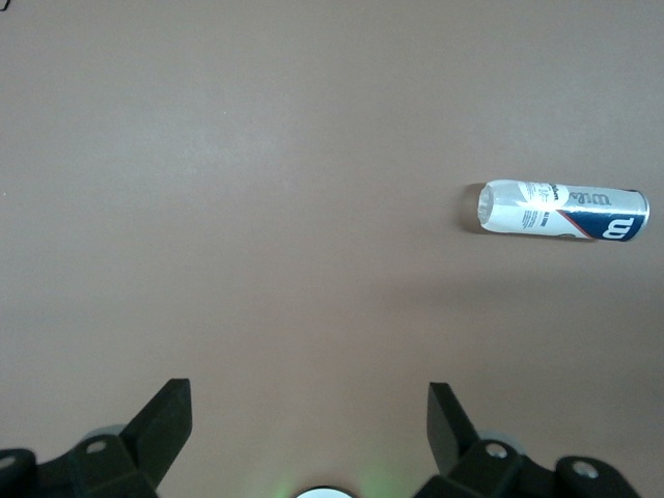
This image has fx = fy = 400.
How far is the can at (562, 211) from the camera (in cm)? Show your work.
Actual span ≈ 7.0 cm
Edges: (561, 236), (565, 185)
Span in the image = √((565 − 561)² + (236 − 185)²) = 51 px
Depth = focal length × actual span / span in the image = 400 × 7.0 / 51 = 54.9 cm
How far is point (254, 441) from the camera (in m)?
0.69
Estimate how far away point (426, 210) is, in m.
0.62
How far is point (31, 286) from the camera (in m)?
0.65
